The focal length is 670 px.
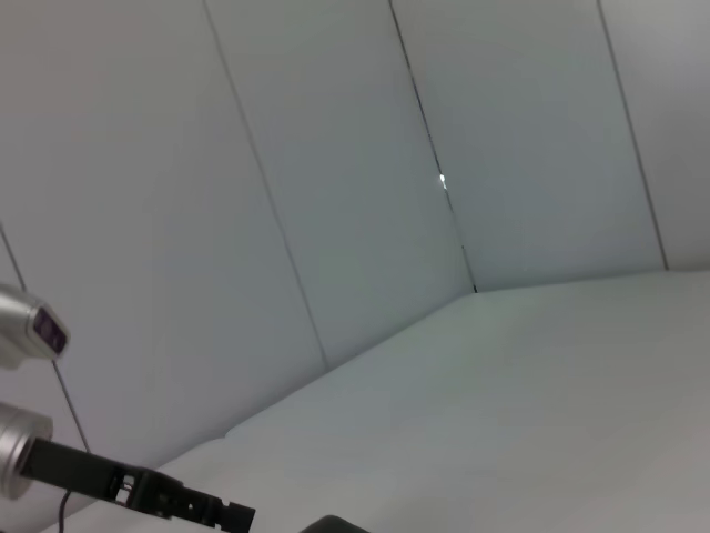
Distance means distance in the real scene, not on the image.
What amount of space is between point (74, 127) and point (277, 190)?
1.011 ft

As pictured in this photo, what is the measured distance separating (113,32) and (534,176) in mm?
679

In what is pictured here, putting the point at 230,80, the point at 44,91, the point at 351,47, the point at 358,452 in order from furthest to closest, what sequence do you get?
the point at 351,47 → the point at 230,80 → the point at 44,91 → the point at 358,452

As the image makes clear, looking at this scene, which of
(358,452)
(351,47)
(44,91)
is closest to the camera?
(358,452)

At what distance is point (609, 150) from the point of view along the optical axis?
1.02m

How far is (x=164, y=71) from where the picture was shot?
0.96 metres

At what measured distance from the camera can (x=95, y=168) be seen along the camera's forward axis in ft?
2.94

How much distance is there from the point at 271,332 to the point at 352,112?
40.9 cm

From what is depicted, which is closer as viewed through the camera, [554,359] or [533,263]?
[554,359]

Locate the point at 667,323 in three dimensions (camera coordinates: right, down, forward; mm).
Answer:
(366, 66, 812)

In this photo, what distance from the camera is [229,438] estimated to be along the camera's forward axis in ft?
3.03

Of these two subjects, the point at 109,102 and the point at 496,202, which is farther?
the point at 496,202

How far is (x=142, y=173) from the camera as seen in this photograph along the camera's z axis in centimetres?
93.4

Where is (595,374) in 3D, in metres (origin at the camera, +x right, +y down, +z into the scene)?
(0.250, 0.114, 0.725)

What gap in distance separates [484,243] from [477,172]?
5.37 inches

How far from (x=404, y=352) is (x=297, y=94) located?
0.45m

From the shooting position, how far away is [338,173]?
114.3 cm

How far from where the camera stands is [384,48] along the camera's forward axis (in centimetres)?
122.1

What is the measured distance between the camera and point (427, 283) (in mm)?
1255

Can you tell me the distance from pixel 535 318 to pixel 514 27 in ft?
1.50

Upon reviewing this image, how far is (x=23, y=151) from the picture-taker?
0.84 m

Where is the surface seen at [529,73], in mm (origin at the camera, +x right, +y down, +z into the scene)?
(266, -309, 1073)

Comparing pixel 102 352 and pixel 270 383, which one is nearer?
pixel 102 352
